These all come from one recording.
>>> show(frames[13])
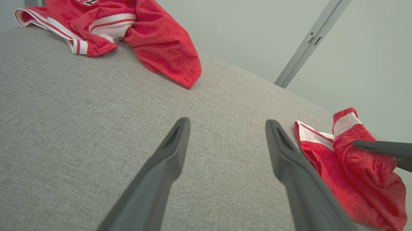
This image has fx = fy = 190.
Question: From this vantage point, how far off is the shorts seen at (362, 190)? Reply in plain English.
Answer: Roughly 0.237 metres from the viewpoint.

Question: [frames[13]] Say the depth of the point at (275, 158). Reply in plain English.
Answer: The point at (275, 158) sits about 0.083 metres away.

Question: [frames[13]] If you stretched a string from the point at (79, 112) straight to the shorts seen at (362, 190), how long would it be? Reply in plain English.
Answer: I get 0.370 metres.

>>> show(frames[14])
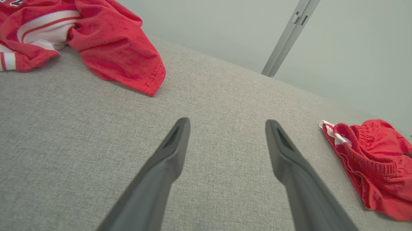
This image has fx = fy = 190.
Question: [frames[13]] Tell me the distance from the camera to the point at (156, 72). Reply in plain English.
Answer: The camera is 0.310 metres from the point at (156, 72).

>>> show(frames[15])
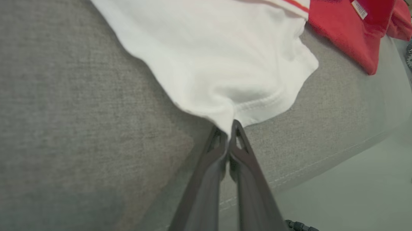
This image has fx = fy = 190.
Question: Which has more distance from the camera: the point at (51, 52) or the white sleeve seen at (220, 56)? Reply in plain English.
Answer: The white sleeve seen at (220, 56) is further.

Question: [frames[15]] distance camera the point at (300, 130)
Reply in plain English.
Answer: That's 0.157 metres.

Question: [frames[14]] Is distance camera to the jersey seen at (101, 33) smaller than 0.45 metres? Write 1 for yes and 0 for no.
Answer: 1

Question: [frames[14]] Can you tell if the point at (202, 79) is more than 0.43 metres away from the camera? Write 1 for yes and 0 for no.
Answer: 0

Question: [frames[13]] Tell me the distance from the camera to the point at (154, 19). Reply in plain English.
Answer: Approximately 0.283 metres.

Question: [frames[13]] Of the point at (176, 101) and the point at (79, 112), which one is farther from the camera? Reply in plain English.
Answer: The point at (176, 101) is further away.

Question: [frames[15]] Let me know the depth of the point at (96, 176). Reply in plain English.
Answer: That's 0.082 metres.

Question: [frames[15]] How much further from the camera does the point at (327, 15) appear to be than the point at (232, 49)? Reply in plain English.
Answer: About 0.067 metres further away.

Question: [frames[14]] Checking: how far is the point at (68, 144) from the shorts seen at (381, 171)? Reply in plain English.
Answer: Somewhere around 0.355 metres.

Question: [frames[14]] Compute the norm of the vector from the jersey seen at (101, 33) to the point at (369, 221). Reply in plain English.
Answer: Straight line: 0.389 metres.

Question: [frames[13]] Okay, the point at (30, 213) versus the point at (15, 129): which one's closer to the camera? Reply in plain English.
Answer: The closer one is the point at (30, 213).

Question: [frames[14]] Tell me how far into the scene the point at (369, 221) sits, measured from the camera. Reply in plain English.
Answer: Approximately 0.209 metres.

